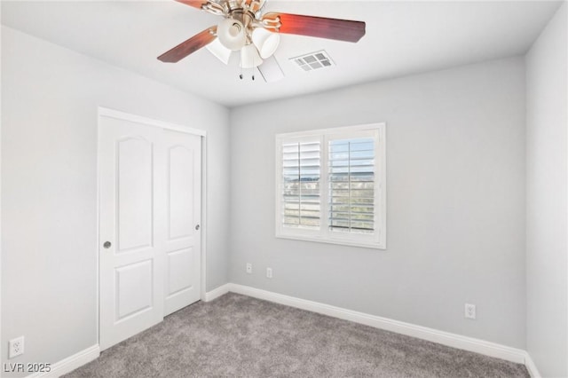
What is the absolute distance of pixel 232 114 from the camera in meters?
3.83

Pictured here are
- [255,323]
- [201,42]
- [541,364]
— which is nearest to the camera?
[201,42]

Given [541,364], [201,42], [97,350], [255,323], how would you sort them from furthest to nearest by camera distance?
[255,323]
[97,350]
[541,364]
[201,42]

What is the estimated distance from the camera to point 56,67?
2.12m

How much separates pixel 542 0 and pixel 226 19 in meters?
1.84

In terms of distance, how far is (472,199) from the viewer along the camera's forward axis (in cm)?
241

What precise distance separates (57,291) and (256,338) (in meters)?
1.70

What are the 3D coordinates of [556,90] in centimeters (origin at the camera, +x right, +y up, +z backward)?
(172, 63, -174)

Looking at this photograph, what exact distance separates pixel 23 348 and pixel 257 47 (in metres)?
2.58

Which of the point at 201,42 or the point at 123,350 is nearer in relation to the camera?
the point at 201,42

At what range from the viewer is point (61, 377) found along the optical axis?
209cm

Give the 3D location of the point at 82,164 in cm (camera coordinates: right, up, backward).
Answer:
(-167, 20, -229)

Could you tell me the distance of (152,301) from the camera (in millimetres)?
2869

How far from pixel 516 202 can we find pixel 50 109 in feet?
12.3

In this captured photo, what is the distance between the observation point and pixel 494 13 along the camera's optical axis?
1.74 meters

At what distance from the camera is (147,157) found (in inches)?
112

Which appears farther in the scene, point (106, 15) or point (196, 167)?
point (196, 167)

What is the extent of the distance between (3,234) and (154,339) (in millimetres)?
1503

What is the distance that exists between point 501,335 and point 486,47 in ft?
7.74

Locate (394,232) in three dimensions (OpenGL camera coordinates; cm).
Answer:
(110, -43, -275)

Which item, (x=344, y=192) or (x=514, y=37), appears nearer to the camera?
(x=514, y=37)

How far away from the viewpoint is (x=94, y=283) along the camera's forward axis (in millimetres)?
2369

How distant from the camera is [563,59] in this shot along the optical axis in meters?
1.65
